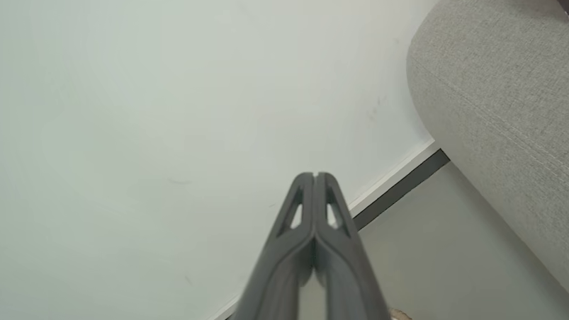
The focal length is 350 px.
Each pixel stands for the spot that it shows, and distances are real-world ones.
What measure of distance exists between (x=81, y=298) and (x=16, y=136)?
419 millimetres

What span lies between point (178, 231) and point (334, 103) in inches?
16.62

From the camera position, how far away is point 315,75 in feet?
1.934

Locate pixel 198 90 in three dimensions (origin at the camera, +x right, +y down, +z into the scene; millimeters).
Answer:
(-144, -117, 595)

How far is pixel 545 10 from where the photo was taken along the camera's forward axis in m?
0.241

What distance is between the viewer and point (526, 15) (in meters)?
0.257

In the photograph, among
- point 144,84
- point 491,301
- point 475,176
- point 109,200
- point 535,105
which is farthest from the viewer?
point 109,200

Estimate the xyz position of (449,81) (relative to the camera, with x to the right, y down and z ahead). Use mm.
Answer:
(163, -78, 326)

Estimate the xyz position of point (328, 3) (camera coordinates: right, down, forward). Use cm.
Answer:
(6.7, -24.5, 53.1)

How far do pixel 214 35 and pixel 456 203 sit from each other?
52.1cm

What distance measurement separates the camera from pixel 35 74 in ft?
1.862

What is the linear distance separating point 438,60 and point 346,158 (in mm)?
348

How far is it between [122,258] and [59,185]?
20.5 cm

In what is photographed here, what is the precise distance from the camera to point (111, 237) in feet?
2.443

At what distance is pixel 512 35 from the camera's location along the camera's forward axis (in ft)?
0.861

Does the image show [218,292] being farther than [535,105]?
Yes

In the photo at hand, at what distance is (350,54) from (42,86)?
50.1 centimetres

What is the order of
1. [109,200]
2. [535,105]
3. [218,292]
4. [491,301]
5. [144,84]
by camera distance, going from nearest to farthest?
[535,105] < [491,301] < [144,84] < [109,200] < [218,292]

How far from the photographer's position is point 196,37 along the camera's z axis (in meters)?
0.550

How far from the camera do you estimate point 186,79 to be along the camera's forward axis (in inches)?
22.98

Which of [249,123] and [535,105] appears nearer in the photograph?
[535,105]

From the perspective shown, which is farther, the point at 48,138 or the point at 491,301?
the point at 48,138

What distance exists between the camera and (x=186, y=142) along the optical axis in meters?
0.642
